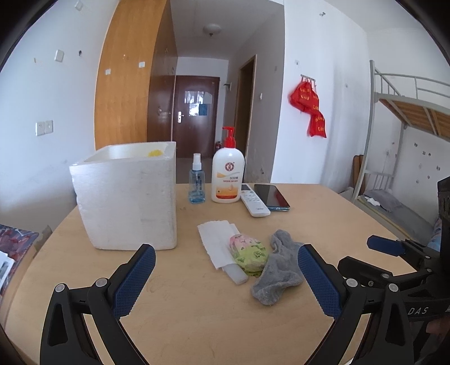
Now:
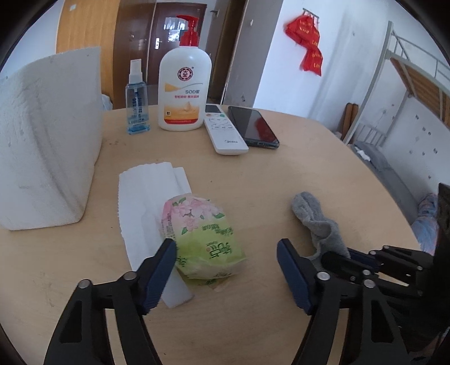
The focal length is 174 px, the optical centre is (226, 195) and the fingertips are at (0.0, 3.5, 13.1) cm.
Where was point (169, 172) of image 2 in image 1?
[228, 225]
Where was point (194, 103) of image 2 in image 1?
[235, 185]
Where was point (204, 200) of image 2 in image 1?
[250, 236]
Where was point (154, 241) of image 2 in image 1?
[226, 254]
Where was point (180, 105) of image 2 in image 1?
[226, 186]
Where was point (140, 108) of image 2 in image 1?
[200, 187]
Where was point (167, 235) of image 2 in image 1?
[233, 250]
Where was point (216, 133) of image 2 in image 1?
[250, 204]
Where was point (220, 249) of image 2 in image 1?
[260, 254]
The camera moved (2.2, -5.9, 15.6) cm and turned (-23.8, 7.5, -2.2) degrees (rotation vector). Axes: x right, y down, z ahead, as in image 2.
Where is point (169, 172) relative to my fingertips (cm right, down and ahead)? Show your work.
Match in image 1: (228, 225)
Lens distortion: too large to triangulate
Depth ~ 18.1 cm
Right of the camera ~ -6.2 cm
Down from the camera ~ -2.5 cm
From the fingertips = (right, down, depth) - fingertips = (-6.2, -2.5, 18.1) - (0.0, 3.5, 13.1) = (-6.2, -6.0, 5.0) cm
Between the fingers? no
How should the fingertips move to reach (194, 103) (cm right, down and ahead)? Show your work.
Match in image 1: (235, 185)
Lens distortion: too large to triangulate
Depth ~ 24.5 cm
Right of the camera ~ -5.0 cm
Down from the camera ~ -14.6 cm
From the fingertips = (right, down, depth) - fingertips = (-5.0, -14.6, 24.5) - (0.0, 3.5, 13.1) = (-5.0, -18.1, 11.4) cm
Between the fingers? no
